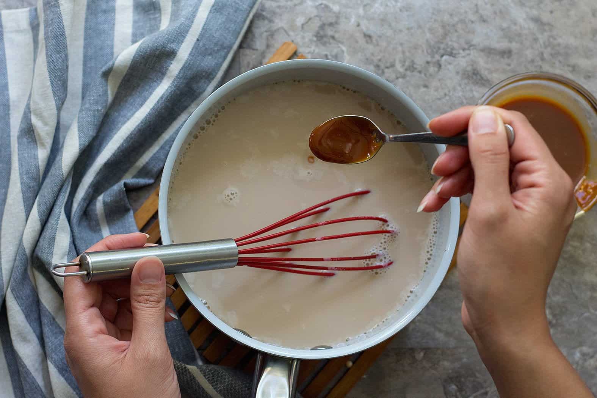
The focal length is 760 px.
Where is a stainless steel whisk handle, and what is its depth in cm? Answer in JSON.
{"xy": [166, 253], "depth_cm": 48.7}
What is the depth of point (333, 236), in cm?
55.3
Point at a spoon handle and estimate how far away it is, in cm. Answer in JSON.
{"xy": [443, 140], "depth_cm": 48.1}
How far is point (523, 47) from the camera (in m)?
0.61
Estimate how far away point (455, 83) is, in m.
0.61
